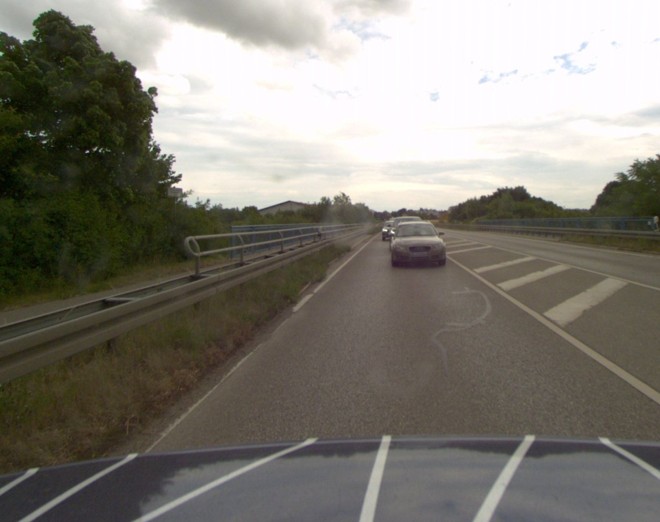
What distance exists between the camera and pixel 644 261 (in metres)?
12.7

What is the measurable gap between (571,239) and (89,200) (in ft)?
69.7

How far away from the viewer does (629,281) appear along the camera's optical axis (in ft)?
30.3

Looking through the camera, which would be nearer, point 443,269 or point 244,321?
point 244,321

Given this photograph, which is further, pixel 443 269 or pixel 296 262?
pixel 443 269

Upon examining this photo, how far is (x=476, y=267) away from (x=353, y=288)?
15.7ft

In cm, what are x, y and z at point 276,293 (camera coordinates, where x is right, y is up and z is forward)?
(-97, -62, 861)

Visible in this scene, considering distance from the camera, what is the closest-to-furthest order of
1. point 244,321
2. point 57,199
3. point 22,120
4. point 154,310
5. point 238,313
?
point 154,310
point 244,321
point 238,313
point 22,120
point 57,199

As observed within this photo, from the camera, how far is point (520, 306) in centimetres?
733

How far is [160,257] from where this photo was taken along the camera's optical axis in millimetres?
14142

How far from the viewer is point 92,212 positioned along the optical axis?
1339 cm

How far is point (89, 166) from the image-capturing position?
12.7m

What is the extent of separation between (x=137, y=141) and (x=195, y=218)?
339 centimetres

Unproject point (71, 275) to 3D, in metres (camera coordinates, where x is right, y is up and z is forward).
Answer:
(-6.09, -0.30, 11.29)

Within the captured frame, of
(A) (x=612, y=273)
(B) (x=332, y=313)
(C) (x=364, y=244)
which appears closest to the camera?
(B) (x=332, y=313)

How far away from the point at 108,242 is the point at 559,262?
13.6 meters

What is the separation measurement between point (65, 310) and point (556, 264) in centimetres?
1296

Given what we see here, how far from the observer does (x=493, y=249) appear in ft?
65.0

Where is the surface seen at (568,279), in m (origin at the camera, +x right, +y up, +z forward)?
(6.02, -0.47, 9.92)

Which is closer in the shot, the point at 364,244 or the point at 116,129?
the point at 116,129

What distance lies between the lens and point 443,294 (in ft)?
29.7

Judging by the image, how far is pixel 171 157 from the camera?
1585 cm

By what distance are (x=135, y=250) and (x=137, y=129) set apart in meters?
3.48
